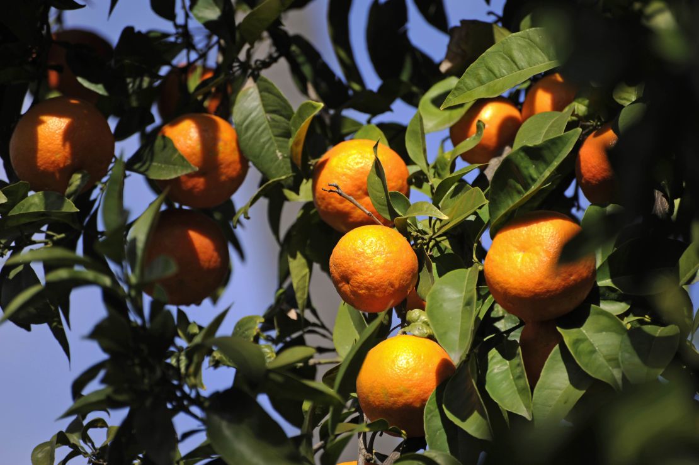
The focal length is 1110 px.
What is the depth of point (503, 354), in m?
0.737
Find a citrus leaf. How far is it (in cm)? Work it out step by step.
Position in the image: (505, 66)
Opposite edges: (441, 107), (550, 39)
Size in the image = sqrt((550 - 441)^2 + (107 - 39)^2) = 128 px
True size ≈ 9.1 cm
Depth = focal length * true size / size in the image = 1110 * 9.1 / 128 = 78.9 cm
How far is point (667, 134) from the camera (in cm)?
49.5
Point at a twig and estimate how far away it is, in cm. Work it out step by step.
Position in the image: (351, 201)
Opposite edges: (328, 184), (383, 224)
Size in the image = sqrt((383 - 328)^2 + (224 - 184)^2) = 68 px
True size ≈ 5.0 cm
Depth = focal length * true size / size in the image = 1110 * 5.0 / 68 = 81.6 cm
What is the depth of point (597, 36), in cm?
50.2
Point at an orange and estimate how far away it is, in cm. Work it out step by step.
Position in the image: (537, 267)
Opposite edges: (520, 216), (553, 317)
Size in the image = sqrt((553 - 520)^2 + (317 - 216)^2) = 106 px
True size ≈ 6.9 cm
Depth = focal length * true size / size in the image = 1110 * 6.9 / 106 = 72.3 cm
